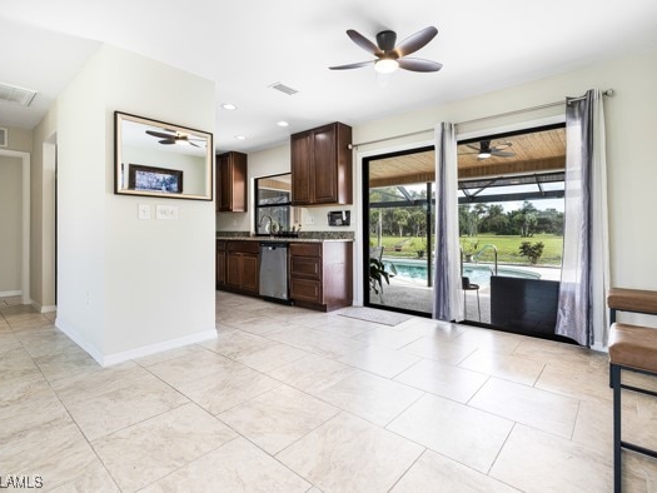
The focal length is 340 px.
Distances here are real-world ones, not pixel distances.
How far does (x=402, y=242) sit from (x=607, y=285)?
246 centimetres

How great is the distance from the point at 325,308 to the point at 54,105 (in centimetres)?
405

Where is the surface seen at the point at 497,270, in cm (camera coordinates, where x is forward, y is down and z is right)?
(383, 28, 196)

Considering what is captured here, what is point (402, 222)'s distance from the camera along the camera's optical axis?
15.6 feet

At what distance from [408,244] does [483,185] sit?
133cm

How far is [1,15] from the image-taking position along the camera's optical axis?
2429 millimetres

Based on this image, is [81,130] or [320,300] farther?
[320,300]

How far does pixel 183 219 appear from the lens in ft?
10.5

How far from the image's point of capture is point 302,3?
7.39 feet

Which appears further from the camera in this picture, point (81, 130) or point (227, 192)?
point (227, 192)

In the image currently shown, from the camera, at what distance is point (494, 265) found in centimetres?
384

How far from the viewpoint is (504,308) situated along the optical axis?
12.0 feet

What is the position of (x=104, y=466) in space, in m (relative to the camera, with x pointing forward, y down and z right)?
(1.55, 0.99, -1.01)

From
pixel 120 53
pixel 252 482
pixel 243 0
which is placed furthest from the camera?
pixel 120 53

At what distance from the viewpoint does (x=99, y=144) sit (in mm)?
2834

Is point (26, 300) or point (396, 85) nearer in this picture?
point (396, 85)

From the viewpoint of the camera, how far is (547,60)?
2.92 m

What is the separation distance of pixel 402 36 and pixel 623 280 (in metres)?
2.76

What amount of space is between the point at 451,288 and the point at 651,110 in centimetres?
230

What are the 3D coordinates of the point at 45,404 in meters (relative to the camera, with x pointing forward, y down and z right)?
(2.12, 0.97, -1.73)

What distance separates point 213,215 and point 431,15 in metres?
2.55

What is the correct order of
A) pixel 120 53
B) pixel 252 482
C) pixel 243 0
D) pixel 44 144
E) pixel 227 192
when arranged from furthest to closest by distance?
pixel 227 192, pixel 44 144, pixel 120 53, pixel 243 0, pixel 252 482

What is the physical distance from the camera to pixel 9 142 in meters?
4.85
